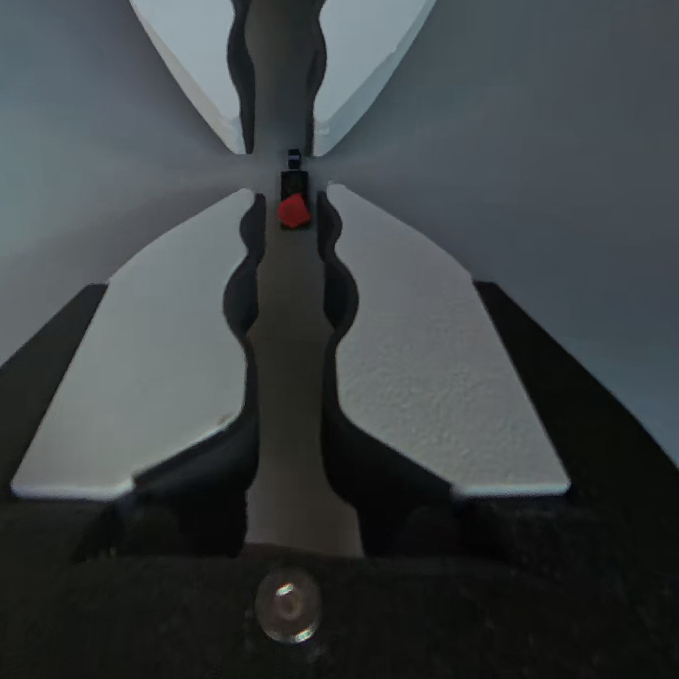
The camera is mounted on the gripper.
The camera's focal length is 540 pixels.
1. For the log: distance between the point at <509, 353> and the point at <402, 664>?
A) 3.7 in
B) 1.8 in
B) 1.8 in
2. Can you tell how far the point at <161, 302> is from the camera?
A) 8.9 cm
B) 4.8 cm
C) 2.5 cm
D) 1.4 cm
A) 8.9 cm
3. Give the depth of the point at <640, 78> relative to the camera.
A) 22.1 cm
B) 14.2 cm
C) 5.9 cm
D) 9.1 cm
B) 14.2 cm
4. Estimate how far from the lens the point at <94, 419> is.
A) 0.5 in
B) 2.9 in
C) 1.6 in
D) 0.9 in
B) 2.9 in
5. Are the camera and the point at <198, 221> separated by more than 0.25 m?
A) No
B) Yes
A) No
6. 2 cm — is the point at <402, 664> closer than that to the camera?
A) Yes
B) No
B) No
